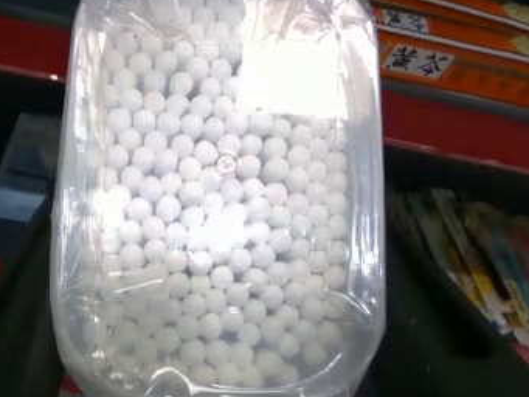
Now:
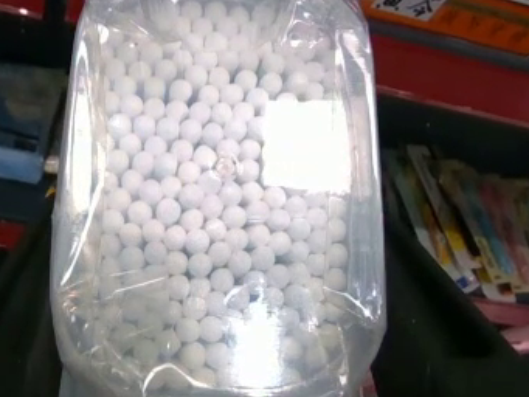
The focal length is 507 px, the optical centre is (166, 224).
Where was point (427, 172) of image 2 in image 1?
[452, 216]
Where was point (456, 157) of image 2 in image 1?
[483, 199]
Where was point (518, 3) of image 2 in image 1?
[523, 62]
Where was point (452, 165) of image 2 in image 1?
[478, 207]
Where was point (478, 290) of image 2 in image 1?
[510, 335]
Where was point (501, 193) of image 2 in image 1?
out of view
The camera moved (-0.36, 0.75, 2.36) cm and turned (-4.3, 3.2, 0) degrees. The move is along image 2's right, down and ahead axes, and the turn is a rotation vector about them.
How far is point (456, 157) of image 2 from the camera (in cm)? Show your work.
In image 1: (483, 199)
Lens distortion: small
With the camera's turn undone = (483, 199) rotated by (4.3, -3.2, 0) degrees = (447, 162)
Parallax in x = 447 − 456 = -9 px, too small to triangulate
Depth ≈ 90.9 cm
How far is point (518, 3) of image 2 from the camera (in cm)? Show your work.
In image 1: (523, 62)
Lens distortion: too large to triangulate
Depth ≈ 36.1 cm
